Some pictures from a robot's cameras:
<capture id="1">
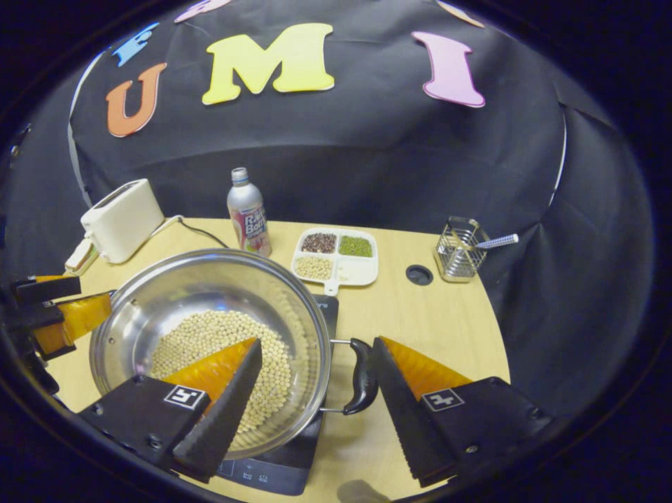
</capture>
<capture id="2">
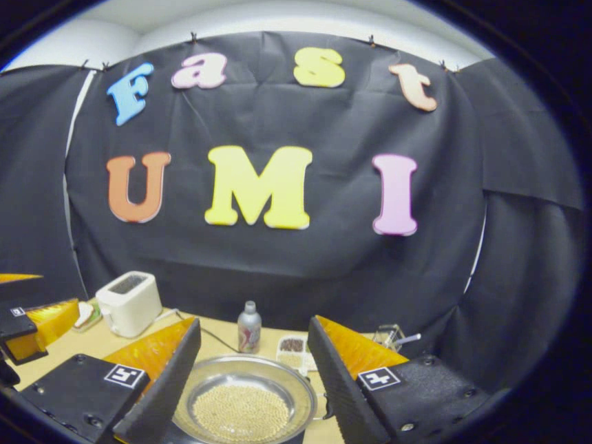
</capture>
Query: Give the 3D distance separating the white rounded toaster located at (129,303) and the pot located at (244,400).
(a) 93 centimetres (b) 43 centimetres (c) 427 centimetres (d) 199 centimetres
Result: (b) 43 centimetres
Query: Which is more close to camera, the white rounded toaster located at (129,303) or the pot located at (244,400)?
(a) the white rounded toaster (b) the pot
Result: (b) the pot
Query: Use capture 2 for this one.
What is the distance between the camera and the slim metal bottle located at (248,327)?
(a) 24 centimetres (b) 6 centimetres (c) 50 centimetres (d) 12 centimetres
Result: (c) 50 centimetres
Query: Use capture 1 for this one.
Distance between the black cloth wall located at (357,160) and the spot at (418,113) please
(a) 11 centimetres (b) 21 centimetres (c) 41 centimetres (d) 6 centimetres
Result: (b) 21 centimetres
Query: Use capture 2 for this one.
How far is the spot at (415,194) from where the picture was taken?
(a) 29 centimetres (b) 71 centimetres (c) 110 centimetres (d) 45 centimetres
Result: (b) 71 centimetres
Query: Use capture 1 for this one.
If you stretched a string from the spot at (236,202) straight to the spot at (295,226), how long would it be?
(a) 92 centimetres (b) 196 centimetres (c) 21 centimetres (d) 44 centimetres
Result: (c) 21 centimetres
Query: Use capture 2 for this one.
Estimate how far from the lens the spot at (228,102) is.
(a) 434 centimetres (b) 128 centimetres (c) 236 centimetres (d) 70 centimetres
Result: (d) 70 centimetres
